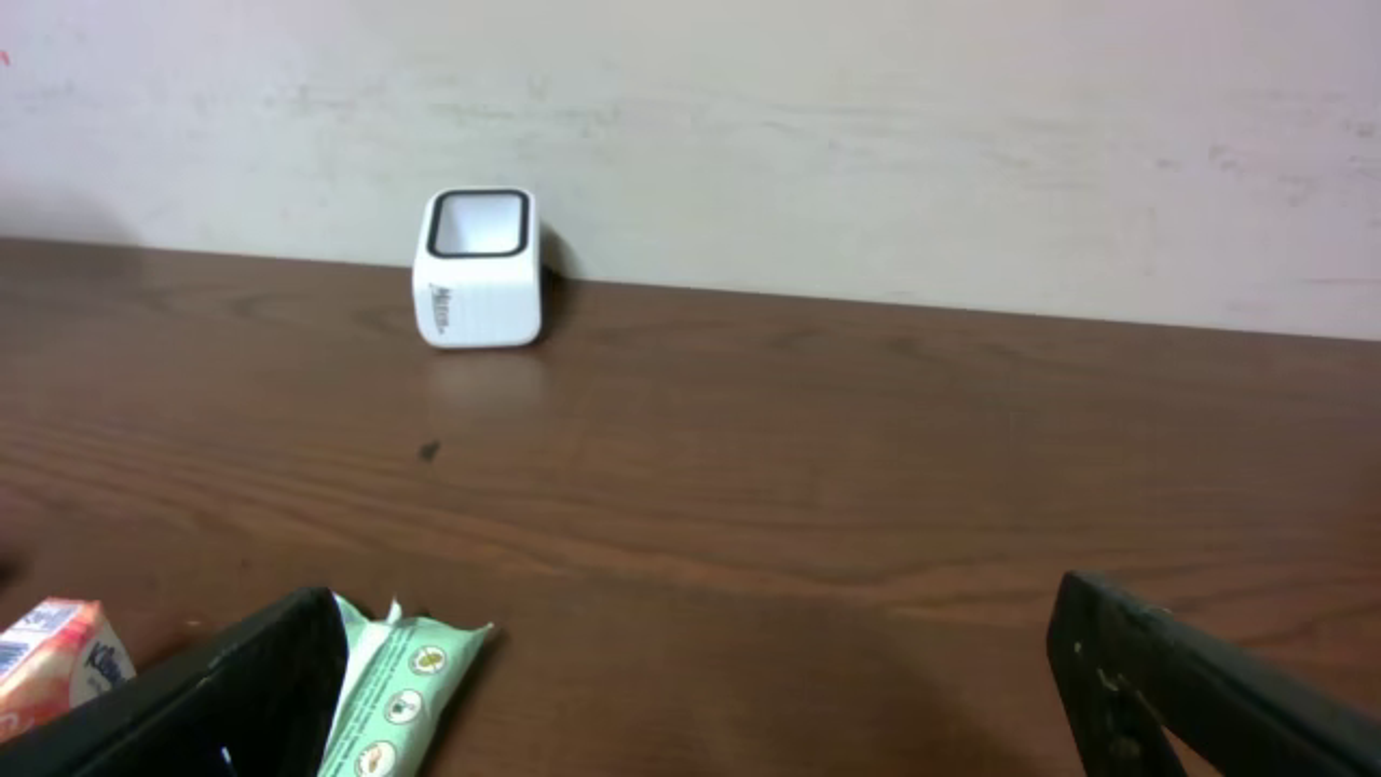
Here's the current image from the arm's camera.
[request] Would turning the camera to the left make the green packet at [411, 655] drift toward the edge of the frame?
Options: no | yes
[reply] no
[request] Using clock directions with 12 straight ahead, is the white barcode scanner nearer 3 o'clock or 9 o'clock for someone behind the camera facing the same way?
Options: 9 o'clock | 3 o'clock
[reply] 9 o'clock
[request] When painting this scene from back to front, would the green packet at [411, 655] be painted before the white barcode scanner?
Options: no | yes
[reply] no
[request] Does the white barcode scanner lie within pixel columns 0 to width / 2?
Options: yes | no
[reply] yes
